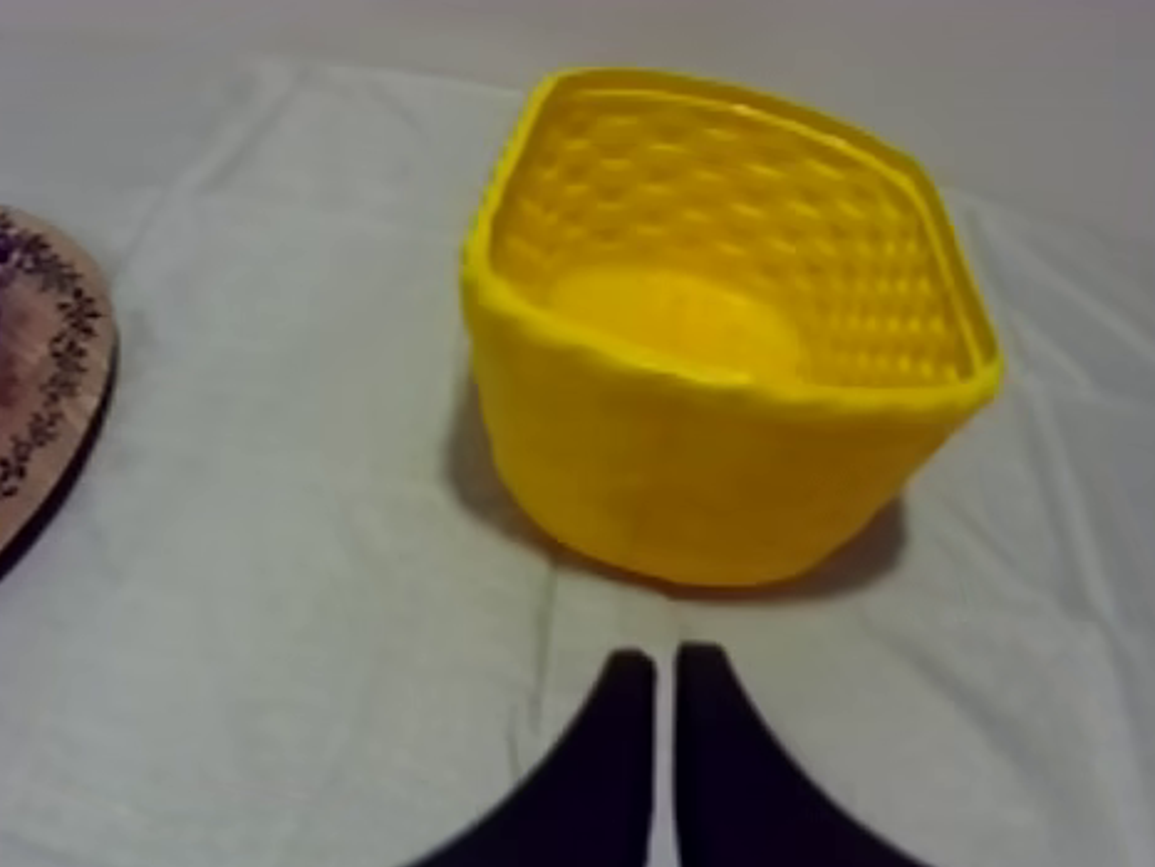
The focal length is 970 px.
need width of the basket at (712, 459)
[1] 16.2 centimetres [2] 25.1 centimetres
Answer: 1
